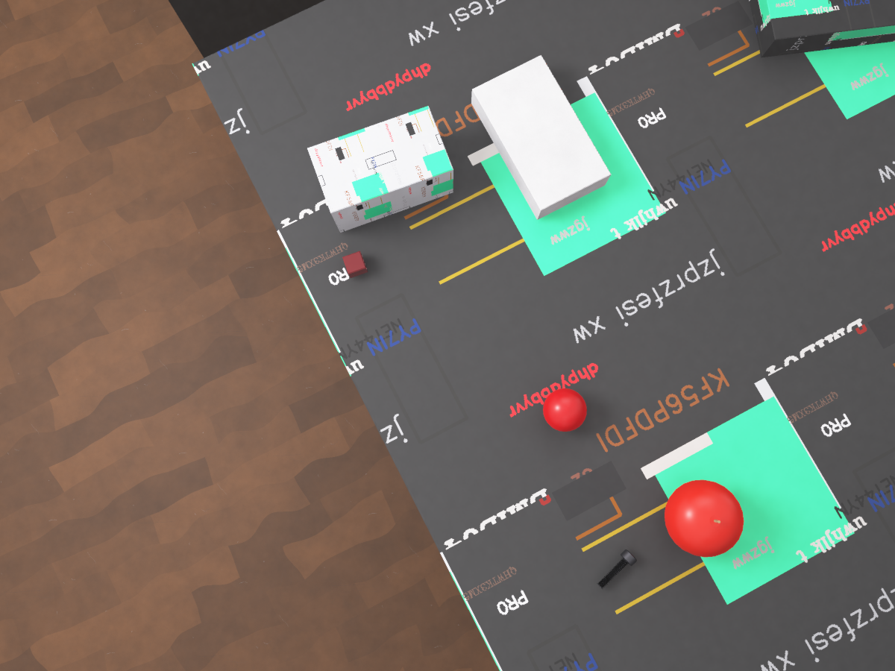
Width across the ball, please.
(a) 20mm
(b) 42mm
b

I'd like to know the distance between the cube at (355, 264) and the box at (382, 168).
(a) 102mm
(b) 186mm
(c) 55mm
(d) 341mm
a

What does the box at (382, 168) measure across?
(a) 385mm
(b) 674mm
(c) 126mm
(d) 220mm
c

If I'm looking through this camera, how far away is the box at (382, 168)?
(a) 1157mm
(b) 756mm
b

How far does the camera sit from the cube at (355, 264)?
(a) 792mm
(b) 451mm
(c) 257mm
a

